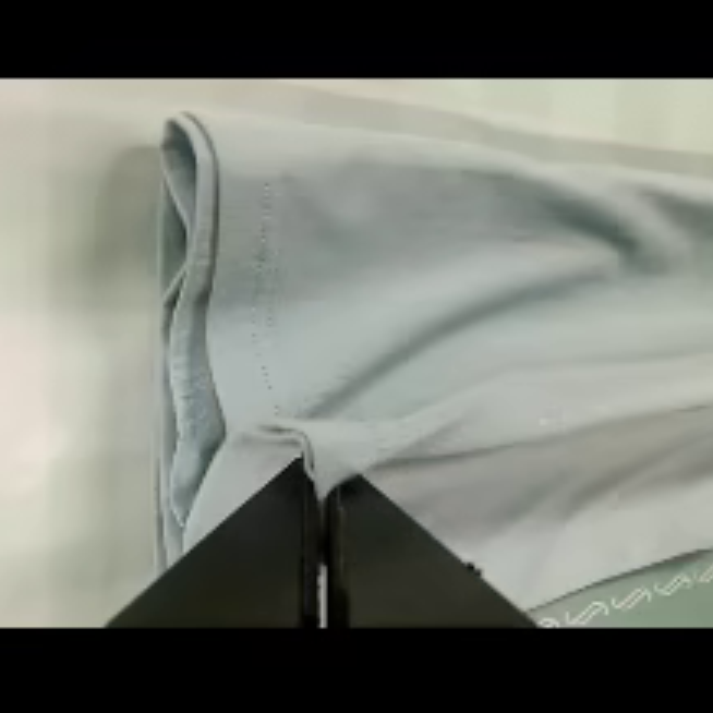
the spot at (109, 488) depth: 22cm
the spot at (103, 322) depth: 22cm
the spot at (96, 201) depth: 21cm
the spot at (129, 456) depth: 22cm
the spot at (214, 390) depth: 23cm
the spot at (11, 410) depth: 20cm
